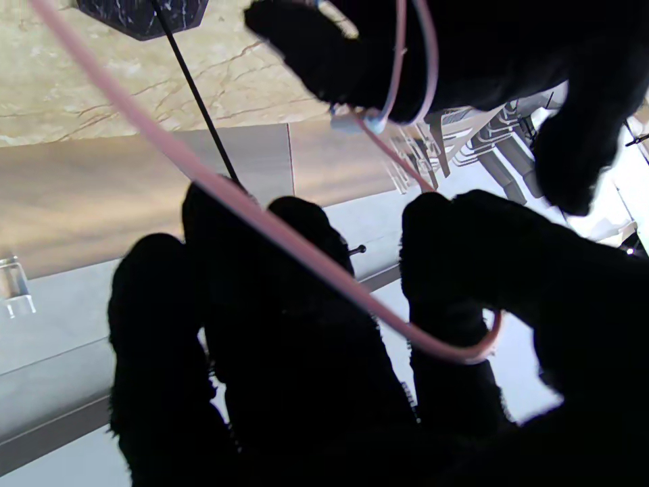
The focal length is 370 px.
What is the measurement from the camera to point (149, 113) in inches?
17.69

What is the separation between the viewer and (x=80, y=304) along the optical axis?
449mm

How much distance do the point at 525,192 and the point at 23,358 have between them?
1.20 metres

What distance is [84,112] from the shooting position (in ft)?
1.34

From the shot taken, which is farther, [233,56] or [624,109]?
[233,56]

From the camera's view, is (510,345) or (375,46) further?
(510,345)

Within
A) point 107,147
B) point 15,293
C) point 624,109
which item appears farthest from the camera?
point 107,147

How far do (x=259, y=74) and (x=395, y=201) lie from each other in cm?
40.9

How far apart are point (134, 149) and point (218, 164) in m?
0.11

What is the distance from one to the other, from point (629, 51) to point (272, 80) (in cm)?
44.1

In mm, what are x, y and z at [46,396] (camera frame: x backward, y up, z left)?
(-403, -154, 277)

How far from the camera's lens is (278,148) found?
2.111ft

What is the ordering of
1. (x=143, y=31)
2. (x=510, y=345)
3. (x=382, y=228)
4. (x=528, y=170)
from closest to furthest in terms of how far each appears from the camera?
(x=143, y=31) → (x=382, y=228) → (x=510, y=345) → (x=528, y=170)

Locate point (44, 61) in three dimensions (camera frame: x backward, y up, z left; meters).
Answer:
(-0.335, 0.153, 0.233)

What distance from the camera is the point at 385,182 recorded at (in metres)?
0.78

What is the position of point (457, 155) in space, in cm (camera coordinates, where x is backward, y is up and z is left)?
(-105.3, 26.1, -39.5)

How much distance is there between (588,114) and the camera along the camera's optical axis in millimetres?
89

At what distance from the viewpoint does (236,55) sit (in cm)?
41.1

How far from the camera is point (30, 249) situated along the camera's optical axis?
44.2 centimetres

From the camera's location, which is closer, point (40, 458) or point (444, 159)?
point (40, 458)

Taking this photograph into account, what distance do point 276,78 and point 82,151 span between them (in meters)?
0.25

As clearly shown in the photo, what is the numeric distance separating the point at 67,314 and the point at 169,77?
0.28m

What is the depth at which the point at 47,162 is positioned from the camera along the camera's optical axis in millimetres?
460
